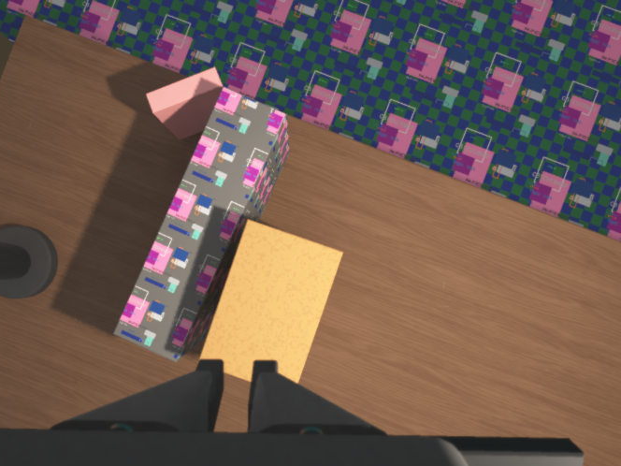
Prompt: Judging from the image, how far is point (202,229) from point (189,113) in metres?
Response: 0.163 m

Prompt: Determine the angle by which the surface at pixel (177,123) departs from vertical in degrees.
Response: 0°

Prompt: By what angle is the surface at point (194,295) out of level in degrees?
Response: 0°

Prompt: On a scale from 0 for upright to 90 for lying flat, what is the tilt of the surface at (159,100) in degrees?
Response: 90°

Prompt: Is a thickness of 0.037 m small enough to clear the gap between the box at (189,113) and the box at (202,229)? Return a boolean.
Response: False

